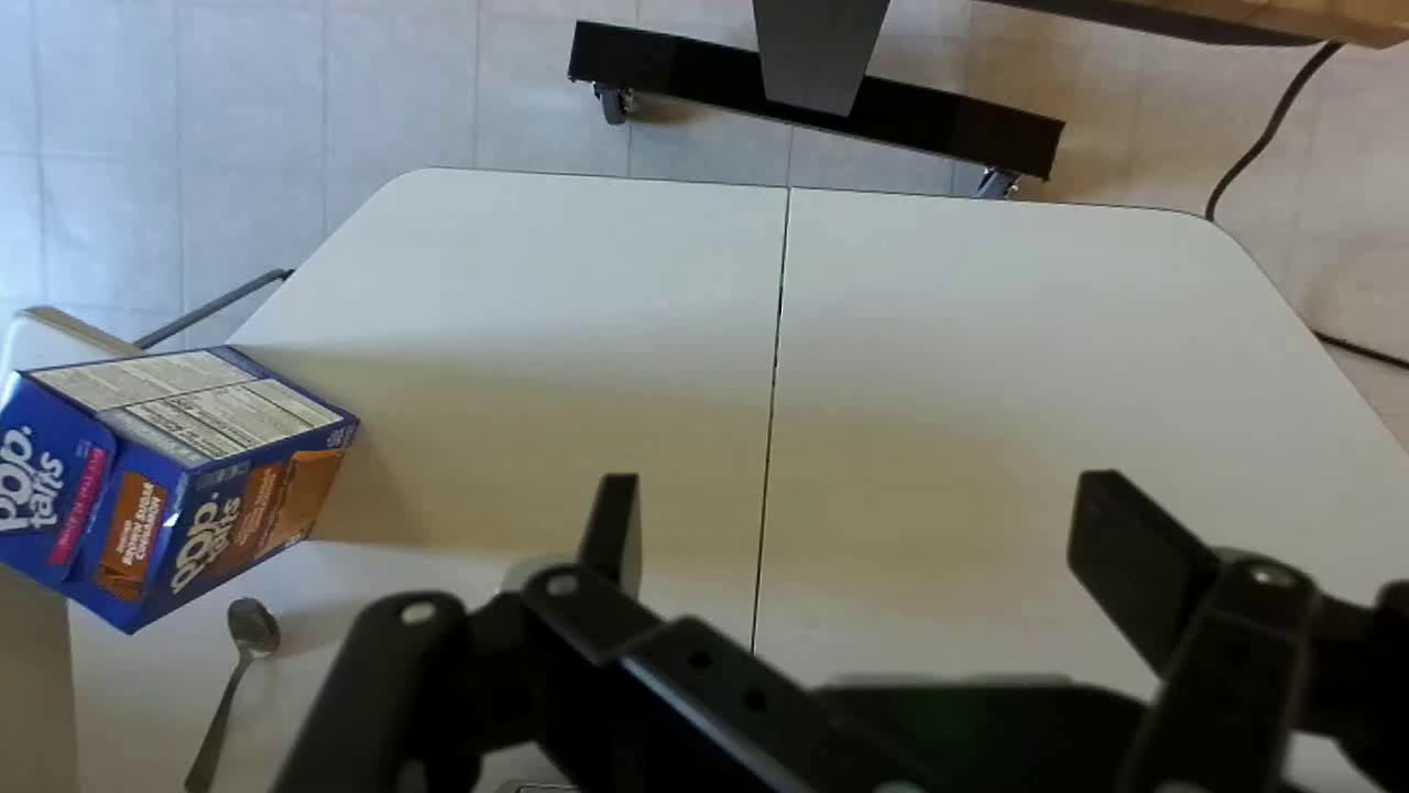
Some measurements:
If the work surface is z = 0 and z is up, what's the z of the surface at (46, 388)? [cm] 13.8
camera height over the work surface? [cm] 46.1
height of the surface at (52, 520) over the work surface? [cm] 14.1
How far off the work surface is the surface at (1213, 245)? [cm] 0.0
